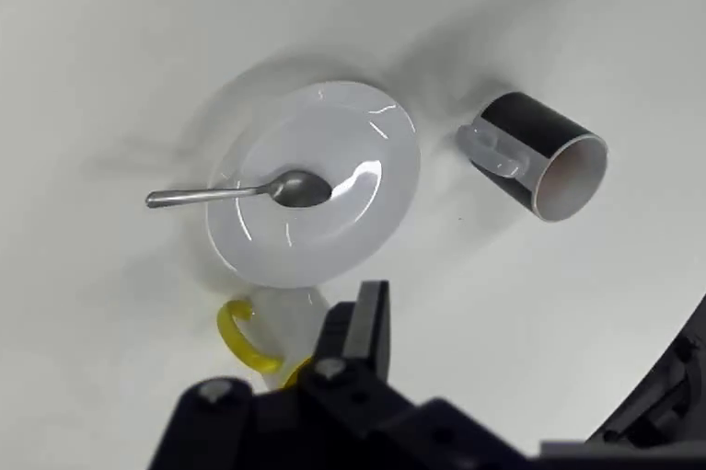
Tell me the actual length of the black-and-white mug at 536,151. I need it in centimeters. 12.8 cm
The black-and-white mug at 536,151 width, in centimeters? 8.2 cm
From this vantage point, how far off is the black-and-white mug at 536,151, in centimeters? 53.0 cm
